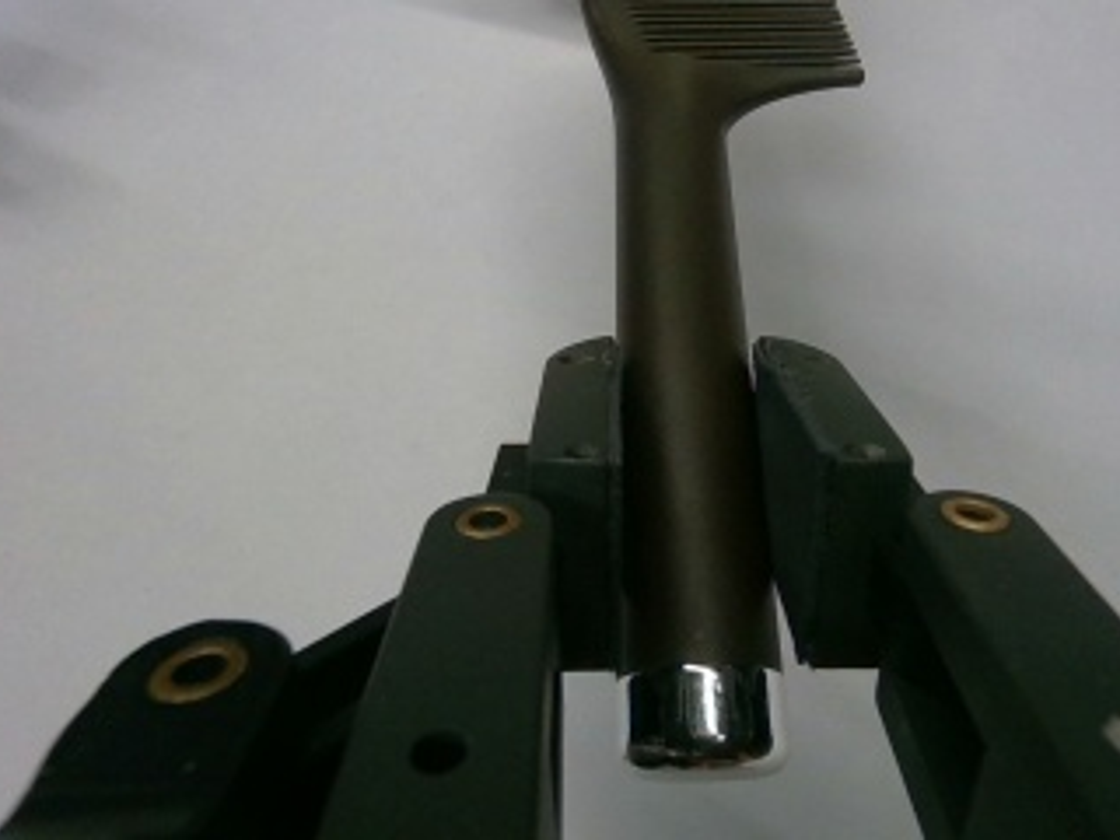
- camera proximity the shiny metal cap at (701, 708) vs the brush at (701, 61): The shiny metal cap.
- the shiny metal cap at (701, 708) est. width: 1.0cm.
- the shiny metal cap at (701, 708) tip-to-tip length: 1.5cm.
